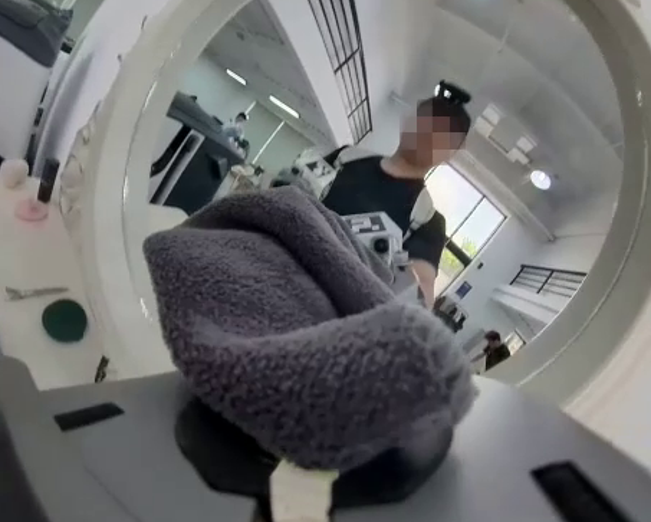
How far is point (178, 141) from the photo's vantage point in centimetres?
62.1

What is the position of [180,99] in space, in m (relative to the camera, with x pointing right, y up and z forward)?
(-0.533, 0.580, 0.578)

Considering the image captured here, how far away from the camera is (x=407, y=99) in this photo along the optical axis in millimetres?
4627

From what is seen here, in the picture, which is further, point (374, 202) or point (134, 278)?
point (374, 202)

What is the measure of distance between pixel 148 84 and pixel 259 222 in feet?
0.827

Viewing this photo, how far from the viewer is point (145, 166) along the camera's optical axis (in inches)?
7.77

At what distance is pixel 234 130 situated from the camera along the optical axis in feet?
3.416

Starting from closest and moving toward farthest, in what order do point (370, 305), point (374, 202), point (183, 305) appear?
point (183, 305)
point (370, 305)
point (374, 202)

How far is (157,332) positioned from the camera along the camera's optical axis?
0.173 meters

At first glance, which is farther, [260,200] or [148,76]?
[148,76]

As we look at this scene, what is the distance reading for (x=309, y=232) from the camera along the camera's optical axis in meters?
0.089

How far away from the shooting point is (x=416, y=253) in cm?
56.2

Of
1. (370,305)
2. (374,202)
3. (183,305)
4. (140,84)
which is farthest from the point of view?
(374,202)

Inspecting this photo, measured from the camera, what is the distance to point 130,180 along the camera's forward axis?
182 millimetres

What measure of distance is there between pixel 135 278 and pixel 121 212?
7.5 centimetres

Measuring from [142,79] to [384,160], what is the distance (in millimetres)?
659

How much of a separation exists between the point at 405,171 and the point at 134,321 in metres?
0.721

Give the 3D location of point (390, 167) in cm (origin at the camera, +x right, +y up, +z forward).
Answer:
(20.8, 29.4, 64.1)

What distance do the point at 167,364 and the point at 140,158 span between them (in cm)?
22.5

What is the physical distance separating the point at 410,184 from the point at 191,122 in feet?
2.601

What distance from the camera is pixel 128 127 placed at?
0.161 metres

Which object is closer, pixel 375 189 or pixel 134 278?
pixel 134 278

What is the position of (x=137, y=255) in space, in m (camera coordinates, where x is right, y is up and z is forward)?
(-0.202, 0.002, 0.190)
